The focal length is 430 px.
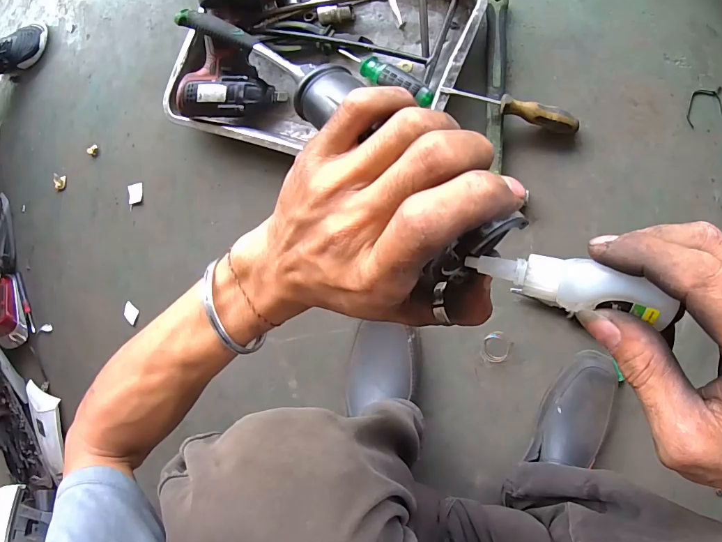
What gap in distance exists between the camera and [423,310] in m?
0.196

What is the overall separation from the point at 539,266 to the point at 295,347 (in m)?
0.485

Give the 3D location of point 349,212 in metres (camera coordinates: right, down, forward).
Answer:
(-0.005, -0.022, 0.159)

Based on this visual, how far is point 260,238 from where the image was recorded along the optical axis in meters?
0.224

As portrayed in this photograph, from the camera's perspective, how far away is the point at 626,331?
0.449 feet

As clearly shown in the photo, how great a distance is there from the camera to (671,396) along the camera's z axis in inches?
4.78

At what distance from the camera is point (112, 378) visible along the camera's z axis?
258mm

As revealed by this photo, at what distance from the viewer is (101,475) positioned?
0.229 metres

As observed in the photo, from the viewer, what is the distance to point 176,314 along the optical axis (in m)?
0.243

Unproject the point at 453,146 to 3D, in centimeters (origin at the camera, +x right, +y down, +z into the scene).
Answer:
(3.0, -4.2, 13.6)

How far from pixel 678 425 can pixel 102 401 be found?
331 millimetres

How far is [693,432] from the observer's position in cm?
11.0

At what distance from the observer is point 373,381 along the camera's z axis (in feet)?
1.665

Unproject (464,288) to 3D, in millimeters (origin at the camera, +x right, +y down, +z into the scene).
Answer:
(44, 7, 178)

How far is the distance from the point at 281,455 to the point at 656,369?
149 millimetres
